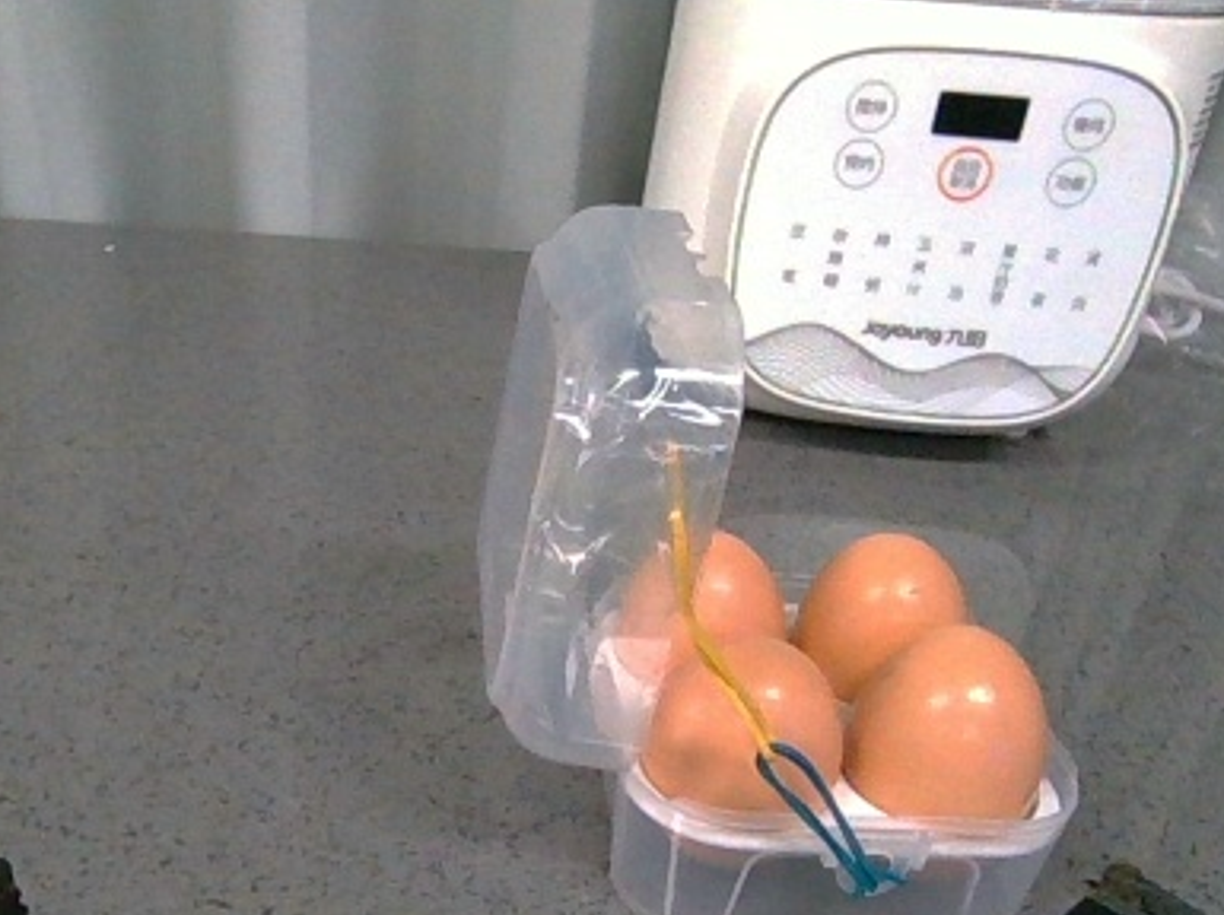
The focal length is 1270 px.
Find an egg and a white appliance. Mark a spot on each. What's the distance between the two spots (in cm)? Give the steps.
Egg: pixel (948, 735), depth ≈ 26.0 cm
White appliance: pixel (942, 87), depth ≈ 43.6 cm
Difference in the image plane ≈ 22.3 cm
Depth difference = 43.6 - 26.0 = 17.6 cm
Total distance = √(difference in the image plane² + depth difference²) = √(22.3² + 17.6²) = 28.4 cm
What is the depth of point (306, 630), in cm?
37.7
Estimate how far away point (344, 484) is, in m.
0.46
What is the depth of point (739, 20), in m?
0.46
